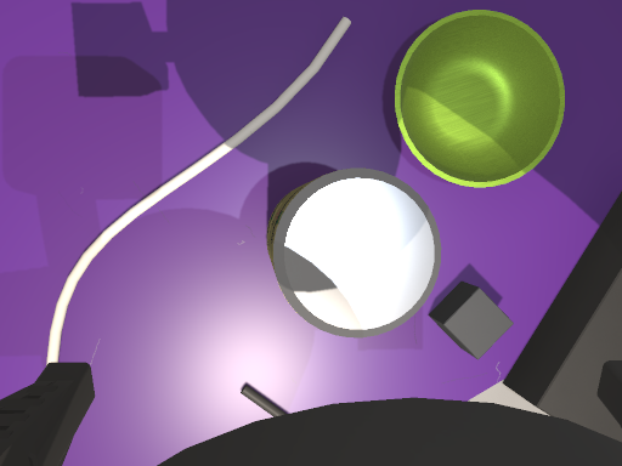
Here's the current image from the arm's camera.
The fingertips would draw even with the block located at (470,319) after a forward move of 177 millimetres.
From the end effector fingertips to the bowl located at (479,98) it is 261 millimetres.
Relative to the camera, the can sits at a depth of 218 millimetres.
Among the point at (288,137) and the point at (410,0), the end effector's fingertips are closer to the point at (288,137).
The range from the camera to the point at (74,305) is 328 millimetres.
Aligning the TCP with the can requires a shift to the right.
